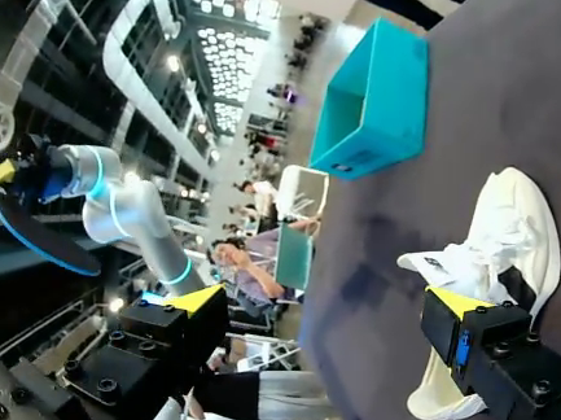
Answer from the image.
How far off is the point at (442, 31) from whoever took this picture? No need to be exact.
Estimated at 43 centimeters.
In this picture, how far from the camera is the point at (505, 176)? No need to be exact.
About 21 centimeters.
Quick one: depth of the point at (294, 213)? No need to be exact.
258 centimeters.
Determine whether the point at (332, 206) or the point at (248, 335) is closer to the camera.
Pretty sure it's the point at (332, 206).
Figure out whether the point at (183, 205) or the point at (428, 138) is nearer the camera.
Looks like the point at (428, 138).
